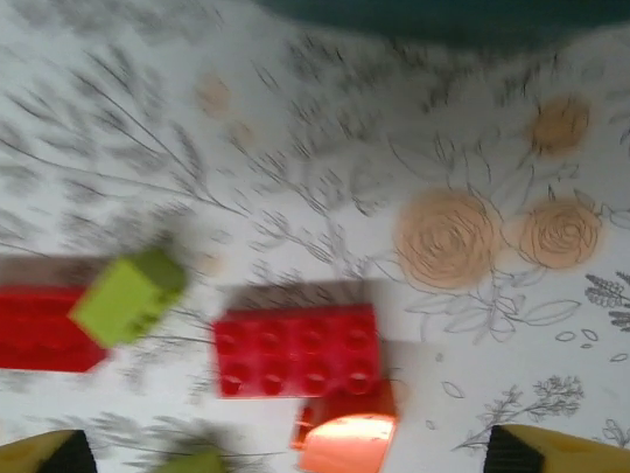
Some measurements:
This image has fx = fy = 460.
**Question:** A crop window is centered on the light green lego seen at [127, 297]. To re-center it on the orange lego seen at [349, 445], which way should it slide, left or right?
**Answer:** right

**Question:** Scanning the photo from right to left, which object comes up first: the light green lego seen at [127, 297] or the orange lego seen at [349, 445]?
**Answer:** the orange lego

